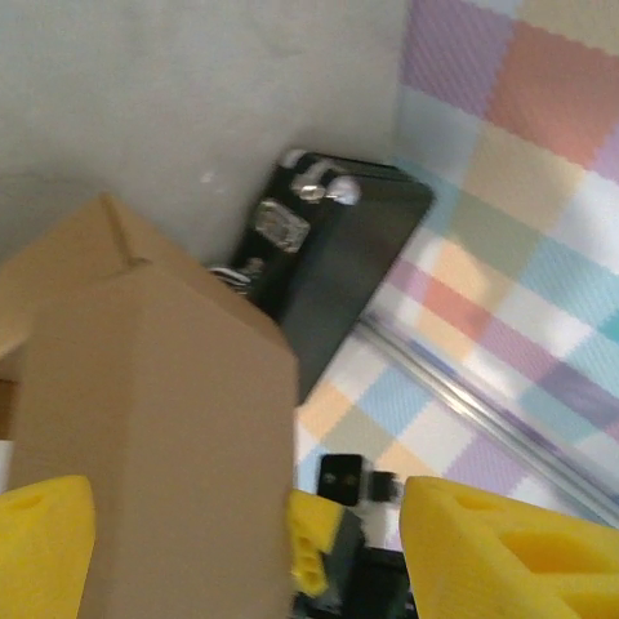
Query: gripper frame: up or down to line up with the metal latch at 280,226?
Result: down
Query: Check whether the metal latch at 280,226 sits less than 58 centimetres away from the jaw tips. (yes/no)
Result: yes
